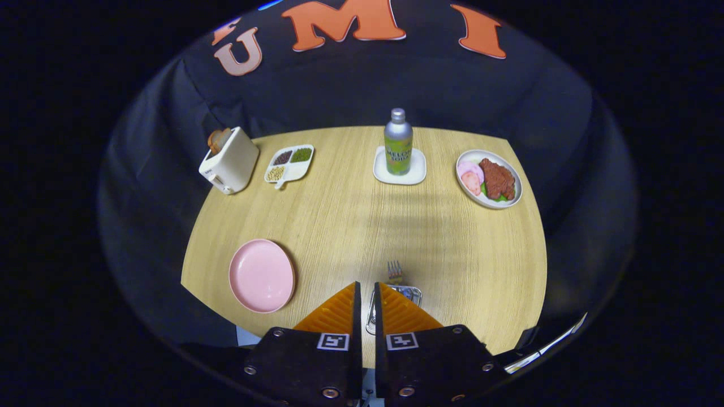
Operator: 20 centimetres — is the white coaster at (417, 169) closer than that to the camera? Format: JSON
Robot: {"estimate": false}
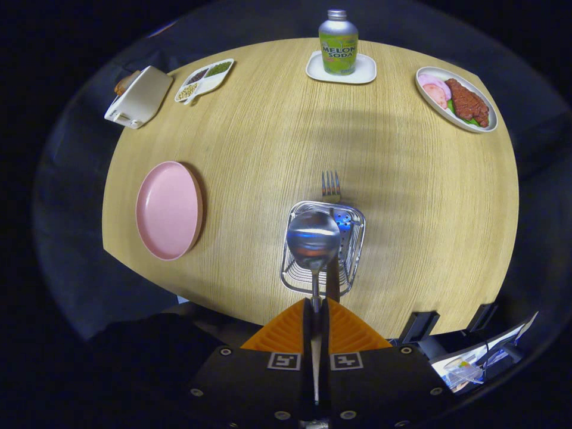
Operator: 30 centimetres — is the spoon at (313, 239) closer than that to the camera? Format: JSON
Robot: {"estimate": true}
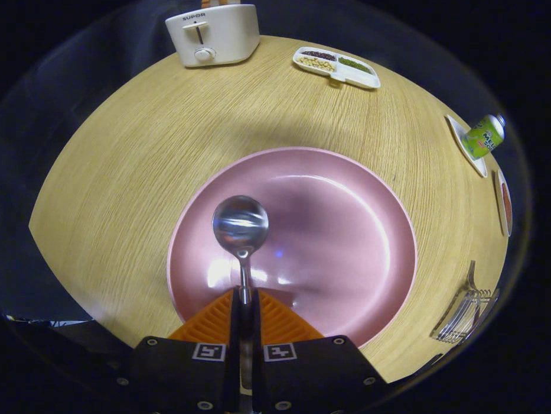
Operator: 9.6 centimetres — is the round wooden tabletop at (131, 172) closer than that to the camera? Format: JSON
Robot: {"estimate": false}
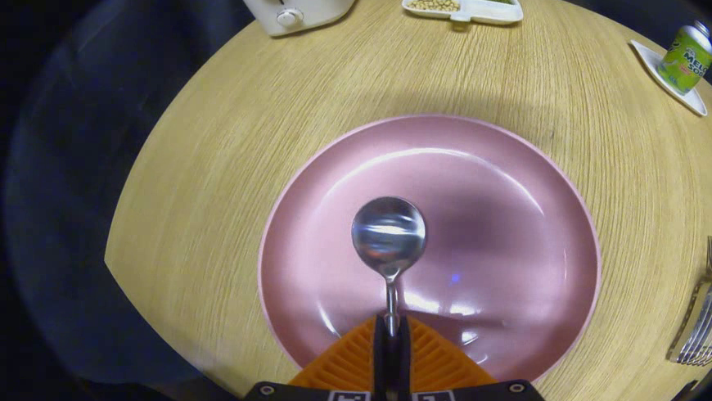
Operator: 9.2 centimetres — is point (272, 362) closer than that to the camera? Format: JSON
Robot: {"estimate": false}
